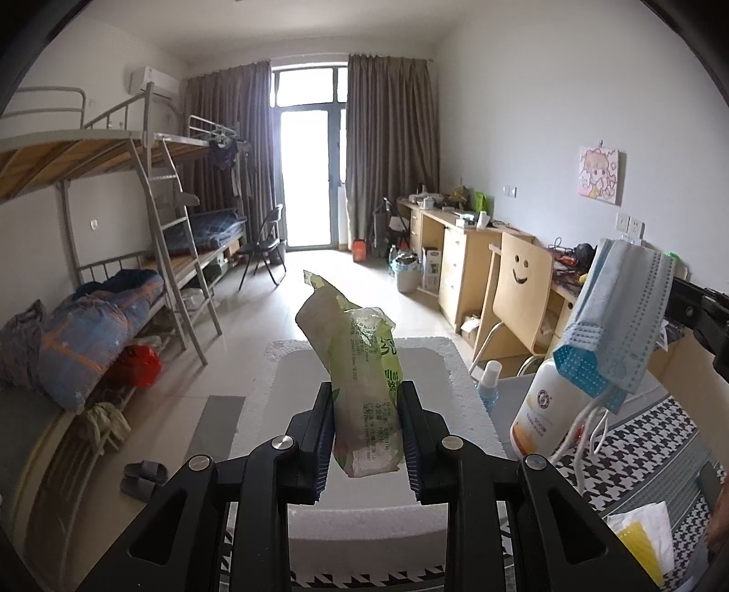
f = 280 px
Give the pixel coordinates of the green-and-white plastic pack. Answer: x=360, y=364
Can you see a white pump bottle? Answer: Yes.
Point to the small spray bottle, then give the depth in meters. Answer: x=490, y=380, 0.3 metres
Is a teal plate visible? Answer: No.
